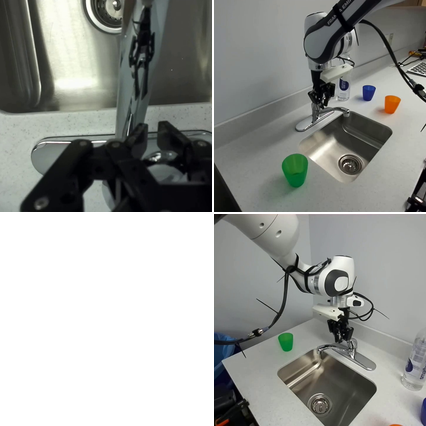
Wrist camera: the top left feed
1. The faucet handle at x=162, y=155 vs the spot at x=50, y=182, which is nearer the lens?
the spot at x=50, y=182
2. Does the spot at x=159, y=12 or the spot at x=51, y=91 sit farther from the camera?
the spot at x=51, y=91
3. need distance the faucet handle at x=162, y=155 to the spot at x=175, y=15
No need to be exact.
347 mm
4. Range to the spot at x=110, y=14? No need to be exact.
409 mm
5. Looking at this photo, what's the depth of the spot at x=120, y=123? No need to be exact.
192 mm
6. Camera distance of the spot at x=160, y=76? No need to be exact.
410 mm
